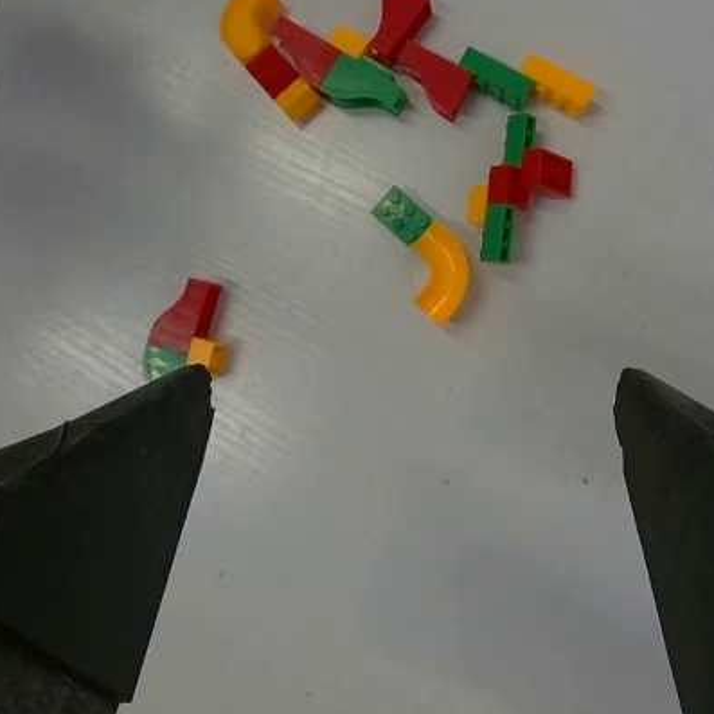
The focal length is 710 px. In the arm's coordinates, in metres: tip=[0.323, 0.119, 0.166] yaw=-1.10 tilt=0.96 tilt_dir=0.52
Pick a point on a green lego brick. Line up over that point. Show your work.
Green lego brick: pixel (394, 211)
Going straight down, the gripper lands at: (454, 367)
Offset right in the image ≈ -0.025 m
Offset up in the image ≈ 0.066 m
Image right, in the arm's axes = (cos(yaw), sin(yaw)) = (cos(-1.10), sin(-1.10)) = (0.454, -0.891)
Image up, in the arm's axes = (-sin(yaw), cos(yaw)) = (0.891, 0.454)
Move = offset right × image right + offset up × image up = -0.025 × (0.454, -0.891) + 0.066 × (0.891, 0.454) = (0.047, 0.052) m
New position = tip + move = (0.323, 0.119) + (0.047, 0.052) = (0.370, 0.171) m
Distance to move = √(0.047² + 0.052²) = 0.070 m
Lined up before the move (within 0.02 m)? 0.070 ≥ 0.02, so no
